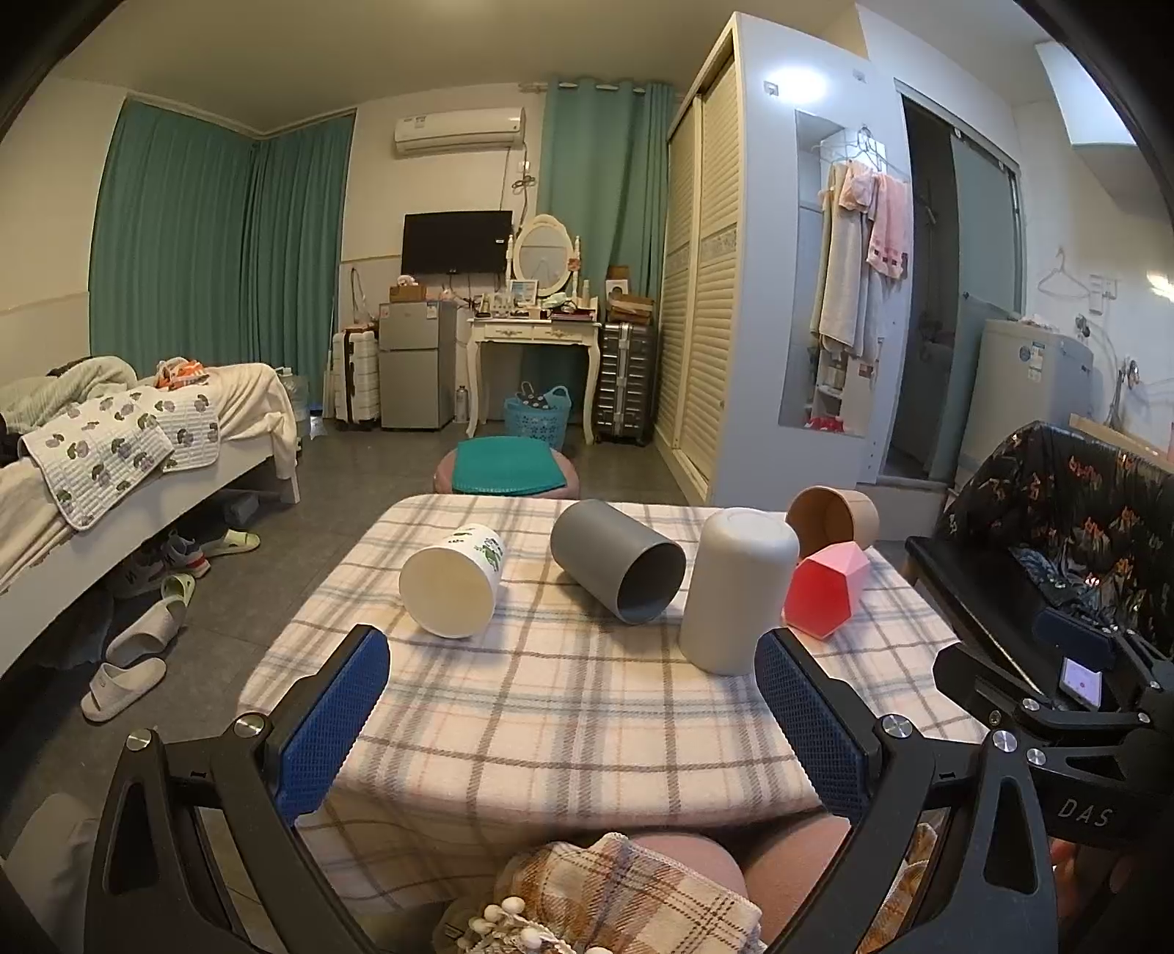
From the viewpoint of someone looking back toward the camera, is the pink faceted cup at pixel 825,593 on their left or right?
A. left B. right
A
Which side of the white printed cup at pixel 453,579, left or right from the camera's view, can a gripper come in from sideways with no risk of bumping the brown cup at pixel 833,517?
A. left B. right
A
If the brown cup at pixel 833,517 and the white printed cup at pixel 453,579 swapped places, which way would the brown cup at pixel 833,517 have to move across the image, left or right?
A. left B. right
A
Suppose you skip the brown cup at pixel 833,517 except when it is nearer the camera than the pink faceted cup at pixel 825,593. Do you skip the brown cup at pixel 833,517?
A. yes B. no
A
